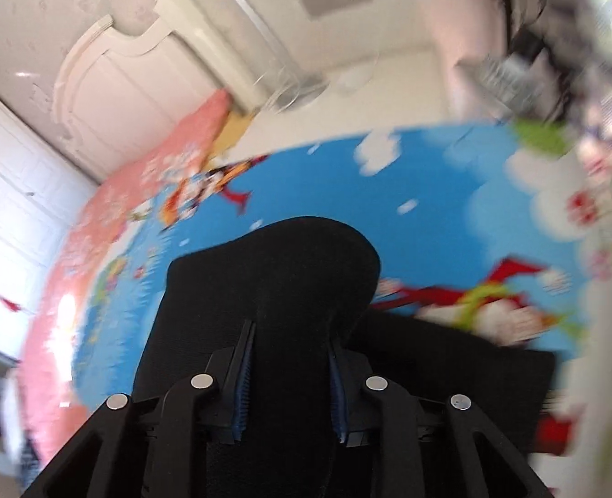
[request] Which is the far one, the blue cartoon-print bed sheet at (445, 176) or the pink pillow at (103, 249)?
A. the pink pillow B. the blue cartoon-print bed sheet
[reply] A. the pink pillow
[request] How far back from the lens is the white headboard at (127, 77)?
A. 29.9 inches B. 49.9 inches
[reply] A. 29.9 inches
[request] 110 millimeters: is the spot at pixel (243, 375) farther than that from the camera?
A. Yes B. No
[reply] B. No
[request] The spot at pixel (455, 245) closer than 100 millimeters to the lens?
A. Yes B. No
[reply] B. No
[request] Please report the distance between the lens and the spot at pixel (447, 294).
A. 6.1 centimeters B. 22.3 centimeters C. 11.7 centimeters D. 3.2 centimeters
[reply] B. 22.3 centimeters
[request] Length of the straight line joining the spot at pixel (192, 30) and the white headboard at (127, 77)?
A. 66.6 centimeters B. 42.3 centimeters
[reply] B. 42.3 centimeters
